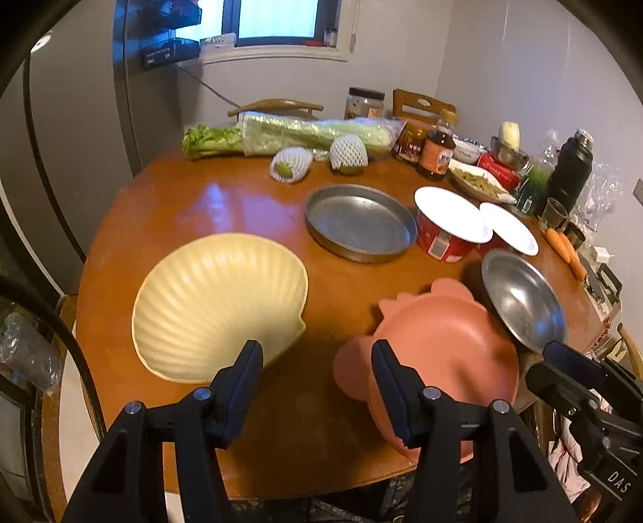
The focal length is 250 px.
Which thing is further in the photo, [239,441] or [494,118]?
[494,118]

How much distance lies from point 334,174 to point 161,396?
394mm

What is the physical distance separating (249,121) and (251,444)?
1.480 ft

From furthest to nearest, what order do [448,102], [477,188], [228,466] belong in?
1. [448,102]
2. [477,188]
3. [228,466]

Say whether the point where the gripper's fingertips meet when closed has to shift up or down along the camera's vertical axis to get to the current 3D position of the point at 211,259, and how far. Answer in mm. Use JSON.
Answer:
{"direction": "up", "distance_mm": 55}

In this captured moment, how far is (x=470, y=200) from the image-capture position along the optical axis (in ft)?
1.346

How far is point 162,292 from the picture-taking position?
0.185 metres

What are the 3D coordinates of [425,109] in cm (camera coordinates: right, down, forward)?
(59.8, -96.2, 104.1)

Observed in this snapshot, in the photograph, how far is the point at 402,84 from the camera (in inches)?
42.56

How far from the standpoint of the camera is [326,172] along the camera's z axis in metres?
0.394

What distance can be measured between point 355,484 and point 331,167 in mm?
445

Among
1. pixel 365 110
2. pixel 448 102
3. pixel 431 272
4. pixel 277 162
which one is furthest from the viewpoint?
pixel 448 102

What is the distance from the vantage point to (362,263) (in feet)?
0.846

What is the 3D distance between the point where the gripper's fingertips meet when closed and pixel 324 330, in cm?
7.2

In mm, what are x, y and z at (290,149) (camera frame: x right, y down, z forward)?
(-44, -198, 334)

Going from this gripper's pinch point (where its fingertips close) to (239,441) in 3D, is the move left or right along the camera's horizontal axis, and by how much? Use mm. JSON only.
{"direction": "left", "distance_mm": 55}

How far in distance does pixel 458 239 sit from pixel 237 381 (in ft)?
0.820

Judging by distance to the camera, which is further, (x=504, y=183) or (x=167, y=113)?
(x=167, y=113)

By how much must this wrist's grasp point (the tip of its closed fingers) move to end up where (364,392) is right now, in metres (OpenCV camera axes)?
(0.029, 0.036, 0.014)

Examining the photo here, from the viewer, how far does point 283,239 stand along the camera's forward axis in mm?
270

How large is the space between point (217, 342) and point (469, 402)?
215 mm

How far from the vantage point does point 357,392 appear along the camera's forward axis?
0.472 ft

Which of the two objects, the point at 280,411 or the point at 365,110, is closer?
the point at 280,411

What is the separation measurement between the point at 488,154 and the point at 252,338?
2.248ft

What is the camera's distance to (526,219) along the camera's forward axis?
41.6cm

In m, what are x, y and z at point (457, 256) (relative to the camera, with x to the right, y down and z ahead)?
(0.165, -0.030, 0.261)

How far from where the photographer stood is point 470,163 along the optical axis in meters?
0.516
